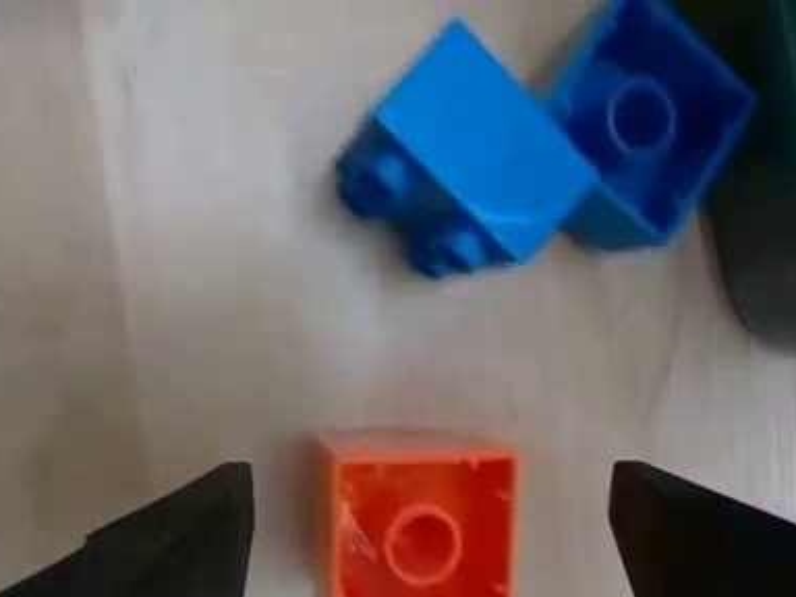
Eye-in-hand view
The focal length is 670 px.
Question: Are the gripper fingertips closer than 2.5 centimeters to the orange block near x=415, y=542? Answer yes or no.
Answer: Yes

